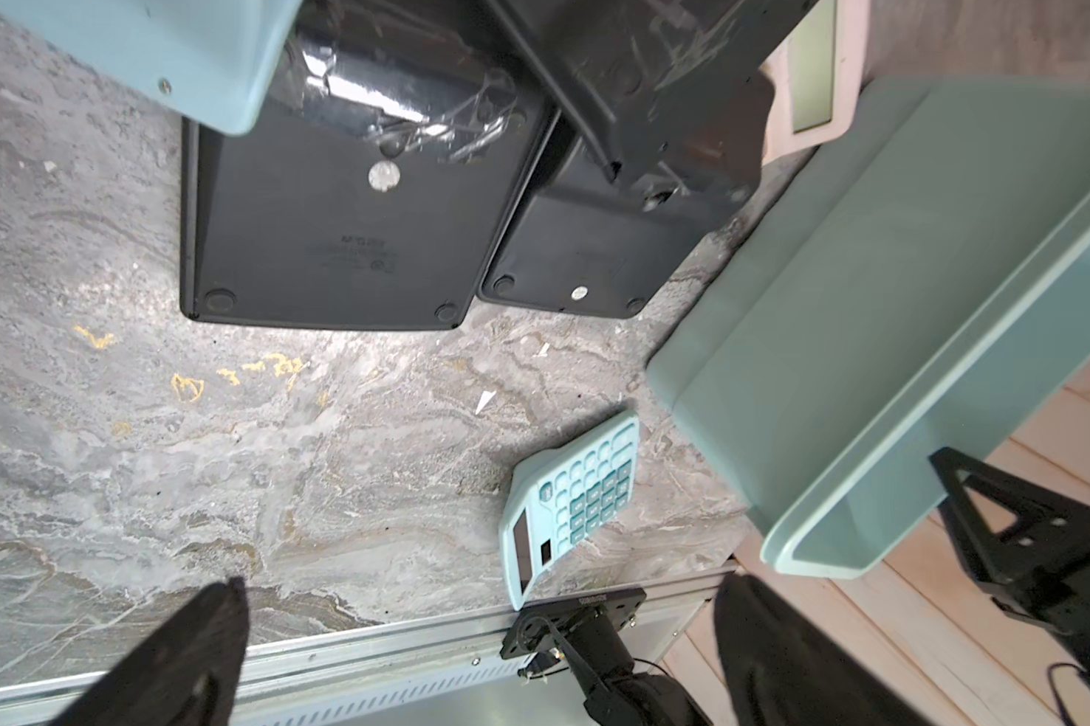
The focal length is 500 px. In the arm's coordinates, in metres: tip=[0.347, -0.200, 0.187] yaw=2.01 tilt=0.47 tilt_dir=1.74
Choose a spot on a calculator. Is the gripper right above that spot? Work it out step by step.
Calculator: at (569, 493)
Spot straight below the gripper: (323, 258)
Gap right in the image ≈ 0.146 m
Gap up in the image ≈ -0.225 m
Image right, in the arm's axes = (cos(yaw), sin(yaw)) = (cos(2.01), sin(2.01)) = (-0.425, 0.905)
Image up, in the arm's axes = (-sin(yaw), cos(yaw)) = (-0.905, -0.425)
Move = gap right × image right + gap up × image up = 0.146 × (-0.425, 0.905) + (-0.225) × (-0.905, -0.425) = (0.142, 0.228) m
Target = tip + move = (0.347, -0.200) + (0.142, 0.228) = (0.489, 0.028) m
Distance to move = √(0.142² + 0.228²) = 0.269 m
Lined up (within 0.02 m)? 0.269 ≥ 0.02, so no
